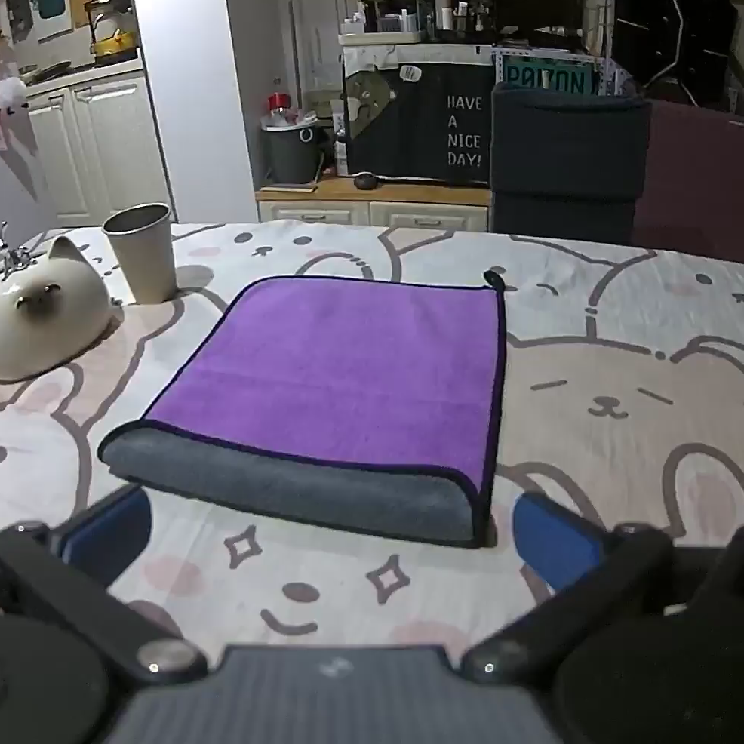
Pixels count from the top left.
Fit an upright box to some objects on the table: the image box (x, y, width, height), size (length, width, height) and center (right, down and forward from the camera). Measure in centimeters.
purple towel: [100, 276, 405, 267], [31.5, 29.0, 2.1], [-3.4, -0.2, 49.7] cm

